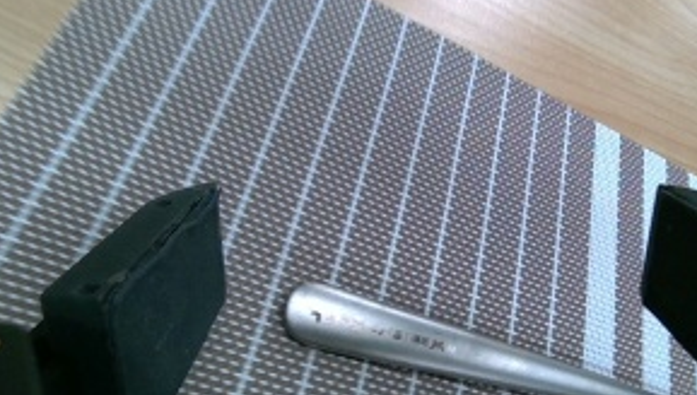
Input: Point to the mat.
Output: (360, 136)
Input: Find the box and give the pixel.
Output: I don't see any box in this image.
Input: the depth at the spot at (237, 63)? Roughly is fine. Tell me briefly.
Output: About 13 centimetres from the camera.
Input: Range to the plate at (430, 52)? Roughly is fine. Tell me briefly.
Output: I can't see the plate here.
